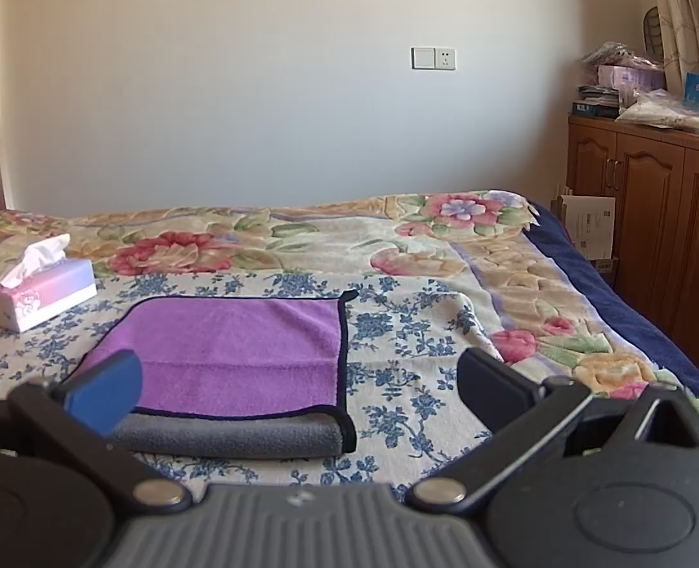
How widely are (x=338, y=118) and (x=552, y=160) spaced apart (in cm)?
81.1

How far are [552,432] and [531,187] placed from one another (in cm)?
176.2

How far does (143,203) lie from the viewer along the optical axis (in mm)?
1662

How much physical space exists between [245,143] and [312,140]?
0.24 metres

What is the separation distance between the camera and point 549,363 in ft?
1.52

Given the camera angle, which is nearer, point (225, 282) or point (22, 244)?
point (225, 282)

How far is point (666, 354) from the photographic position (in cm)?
47.8

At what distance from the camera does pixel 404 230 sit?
893mm

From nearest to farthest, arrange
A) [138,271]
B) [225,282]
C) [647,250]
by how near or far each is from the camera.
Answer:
1. [225,282]
2. [138,271]
3. [647,250]

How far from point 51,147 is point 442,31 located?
61.07 inches

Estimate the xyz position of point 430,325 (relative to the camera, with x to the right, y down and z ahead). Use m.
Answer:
(0.087, 0.045, 0.511)

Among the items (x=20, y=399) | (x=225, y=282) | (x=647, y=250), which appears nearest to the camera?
(x=20, y=399)

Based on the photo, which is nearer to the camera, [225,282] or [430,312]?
[430,312]

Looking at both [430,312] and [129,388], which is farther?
[430,312]

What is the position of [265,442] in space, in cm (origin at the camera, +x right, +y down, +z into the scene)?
(-5.4, 10.7, 30.3)

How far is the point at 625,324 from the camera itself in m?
0.54

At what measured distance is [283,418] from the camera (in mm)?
336

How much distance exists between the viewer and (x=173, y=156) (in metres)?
1.60

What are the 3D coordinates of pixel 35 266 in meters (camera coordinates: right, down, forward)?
(-0.393, -0.014, 0.506)

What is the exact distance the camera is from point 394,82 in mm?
1526

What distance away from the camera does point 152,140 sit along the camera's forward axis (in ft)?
5.16

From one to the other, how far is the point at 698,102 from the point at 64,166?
2.25m

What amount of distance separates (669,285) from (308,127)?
1246 millimetres
